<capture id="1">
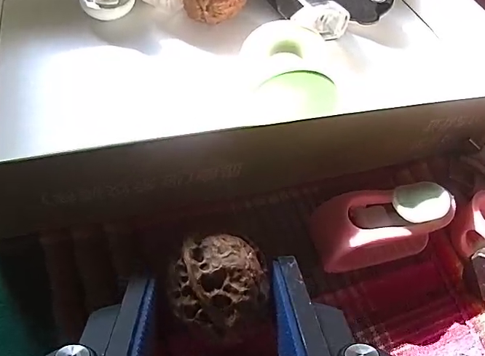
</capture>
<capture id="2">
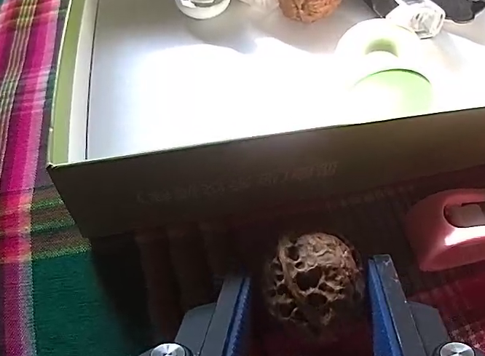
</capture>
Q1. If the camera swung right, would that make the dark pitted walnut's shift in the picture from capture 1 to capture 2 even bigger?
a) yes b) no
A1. b)

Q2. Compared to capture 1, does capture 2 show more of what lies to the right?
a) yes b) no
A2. b)

